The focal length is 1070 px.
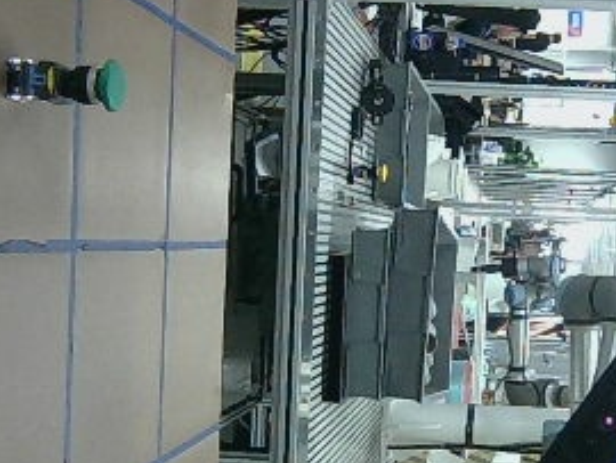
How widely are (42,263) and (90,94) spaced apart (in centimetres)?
14.7

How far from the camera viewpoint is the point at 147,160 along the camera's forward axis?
111.9cm

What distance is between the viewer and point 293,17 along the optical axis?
211.5 cm

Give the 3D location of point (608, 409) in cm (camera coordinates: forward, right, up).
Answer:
(31.9, 9.2, -5.5)

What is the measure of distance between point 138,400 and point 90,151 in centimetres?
27.7

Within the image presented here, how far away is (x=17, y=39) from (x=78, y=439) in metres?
0.35

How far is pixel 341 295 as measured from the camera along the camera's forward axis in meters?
2.31

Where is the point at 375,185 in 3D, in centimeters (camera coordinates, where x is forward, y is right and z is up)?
(268.1, 16.9, 11.4)

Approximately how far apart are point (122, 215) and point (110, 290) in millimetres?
74

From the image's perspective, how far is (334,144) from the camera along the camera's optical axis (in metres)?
2.23

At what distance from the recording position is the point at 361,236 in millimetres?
2310

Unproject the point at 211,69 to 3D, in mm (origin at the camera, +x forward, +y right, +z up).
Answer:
(1315, -112, 191)

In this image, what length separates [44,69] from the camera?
83.9cm

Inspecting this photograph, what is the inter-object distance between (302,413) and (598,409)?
69.05 inches

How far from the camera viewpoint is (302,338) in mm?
2050

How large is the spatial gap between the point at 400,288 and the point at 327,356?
0.21 meters

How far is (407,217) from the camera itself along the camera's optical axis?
231.3 centimetres

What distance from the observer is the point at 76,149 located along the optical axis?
37.62 inches
